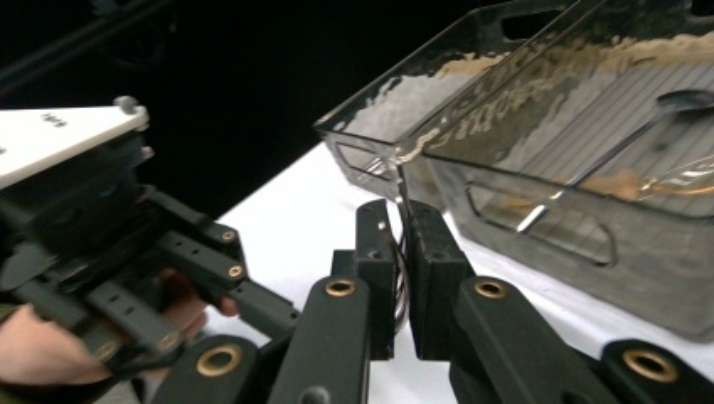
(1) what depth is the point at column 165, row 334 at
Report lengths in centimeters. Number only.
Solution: 13.9
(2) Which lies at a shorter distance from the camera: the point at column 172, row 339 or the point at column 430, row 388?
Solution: point at column 172, row 339
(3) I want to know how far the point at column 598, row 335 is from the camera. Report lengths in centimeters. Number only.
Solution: 17.7
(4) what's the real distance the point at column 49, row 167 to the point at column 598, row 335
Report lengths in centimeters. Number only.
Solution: 25.7
